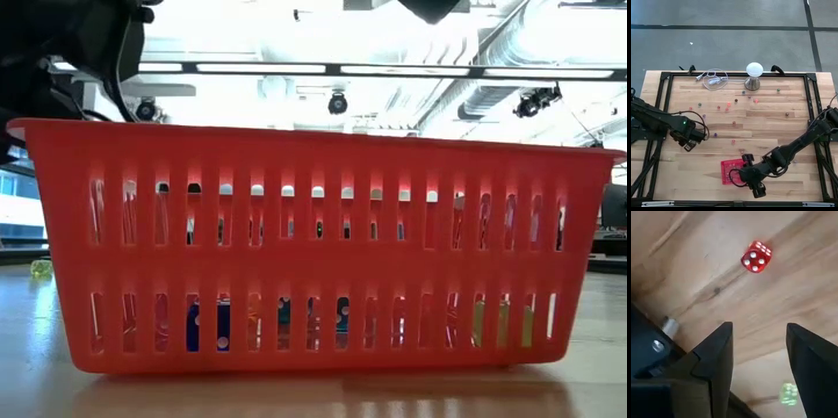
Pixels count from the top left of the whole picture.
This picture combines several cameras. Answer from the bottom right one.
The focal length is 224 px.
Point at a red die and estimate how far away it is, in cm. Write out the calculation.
Position in the image: (756, 256)
Edges: (748, 270), (764, 244)
Size in pixels = √((764 - 748)² + (270 - 244)²) = 31 px
Actual size ≈ 1.8 cm
Depth = focal length × actual size / size in pixels = 224 × 1.8 / 31 = 13.0 cm
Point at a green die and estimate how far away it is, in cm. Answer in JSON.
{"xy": [789, 392], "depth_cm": 21.0}
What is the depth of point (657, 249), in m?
0.16
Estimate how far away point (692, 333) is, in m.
0.20
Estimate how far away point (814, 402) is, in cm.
7.4
